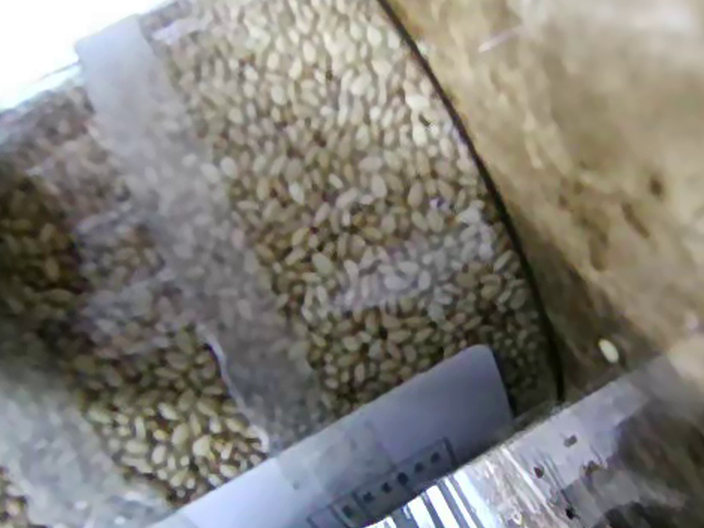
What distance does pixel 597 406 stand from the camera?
0.315 feet

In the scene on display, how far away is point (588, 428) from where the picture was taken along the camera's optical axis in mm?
104

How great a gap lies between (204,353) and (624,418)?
0.047 meters

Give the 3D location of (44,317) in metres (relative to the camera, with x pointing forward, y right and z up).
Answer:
(0.085, -0.032, -0.006)

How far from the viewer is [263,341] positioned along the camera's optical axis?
89 mm

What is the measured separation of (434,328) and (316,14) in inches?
1.55

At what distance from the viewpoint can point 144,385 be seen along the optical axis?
87 mm

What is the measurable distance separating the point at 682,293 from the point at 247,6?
0.065 metres

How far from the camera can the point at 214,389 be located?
88 mm

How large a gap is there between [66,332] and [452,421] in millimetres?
45

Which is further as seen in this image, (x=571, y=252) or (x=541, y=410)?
(x=541, y=410)

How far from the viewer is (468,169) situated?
92 millimetres

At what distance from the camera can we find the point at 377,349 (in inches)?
3.62

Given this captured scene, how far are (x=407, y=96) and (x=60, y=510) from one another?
0.059m

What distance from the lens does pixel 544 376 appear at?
100 mm

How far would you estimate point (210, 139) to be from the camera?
0.096 metres

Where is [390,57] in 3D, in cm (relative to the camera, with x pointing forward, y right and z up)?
(9.4, 0.5, 2.3)

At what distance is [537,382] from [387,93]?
0.129 feet

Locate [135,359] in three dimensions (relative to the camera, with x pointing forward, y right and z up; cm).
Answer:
(8.7, -2.3, -1.0)
